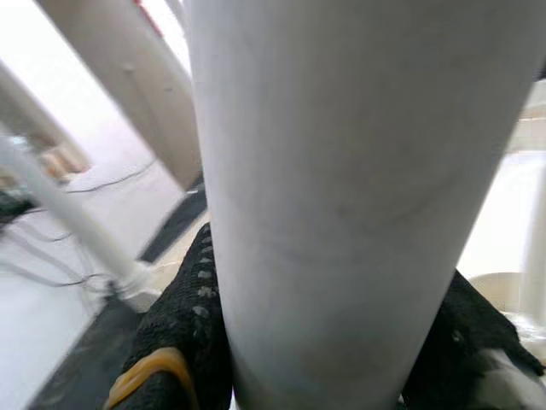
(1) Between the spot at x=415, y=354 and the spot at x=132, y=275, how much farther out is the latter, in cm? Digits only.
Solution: 39.0
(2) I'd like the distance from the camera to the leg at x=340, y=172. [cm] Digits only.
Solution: 4.6
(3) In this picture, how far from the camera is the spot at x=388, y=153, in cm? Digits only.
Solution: 4.5
